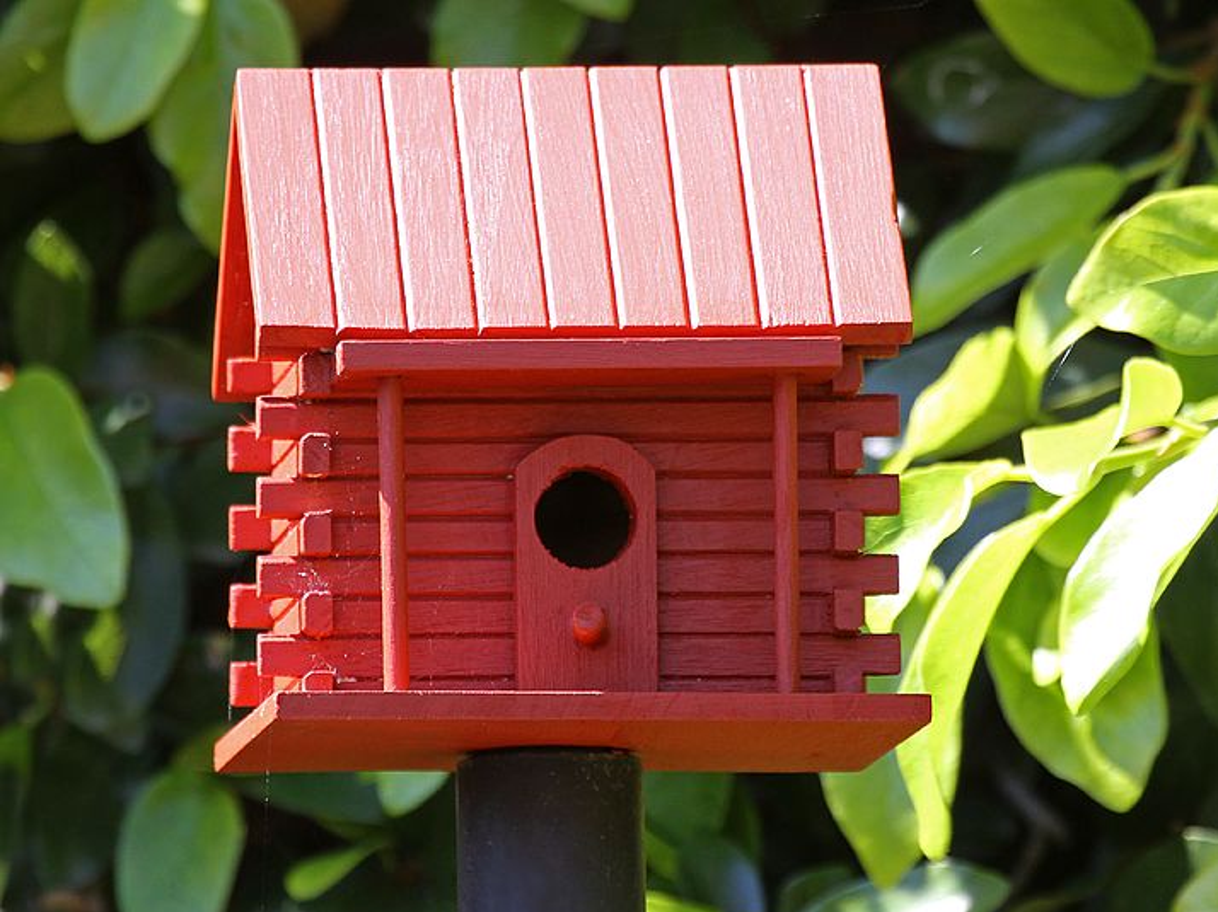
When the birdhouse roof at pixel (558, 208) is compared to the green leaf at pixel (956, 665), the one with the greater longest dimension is the birdhouse roof.
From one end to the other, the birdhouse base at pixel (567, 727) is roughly 20.3 cm.
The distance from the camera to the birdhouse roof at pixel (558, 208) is 104.6 cm.
